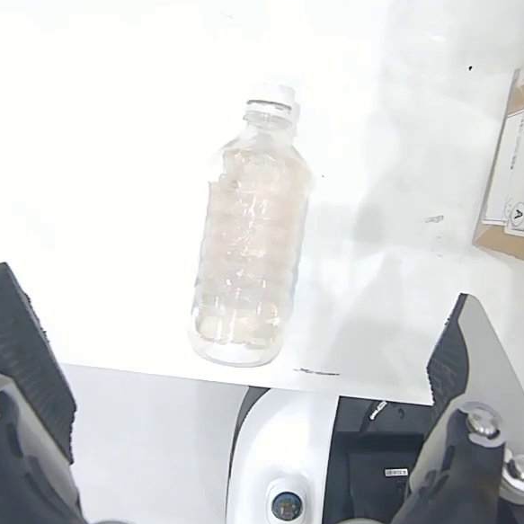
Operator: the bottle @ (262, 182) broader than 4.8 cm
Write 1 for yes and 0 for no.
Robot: 1
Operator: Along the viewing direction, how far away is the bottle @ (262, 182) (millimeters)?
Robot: 264
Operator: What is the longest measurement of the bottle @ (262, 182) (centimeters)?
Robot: 20.0
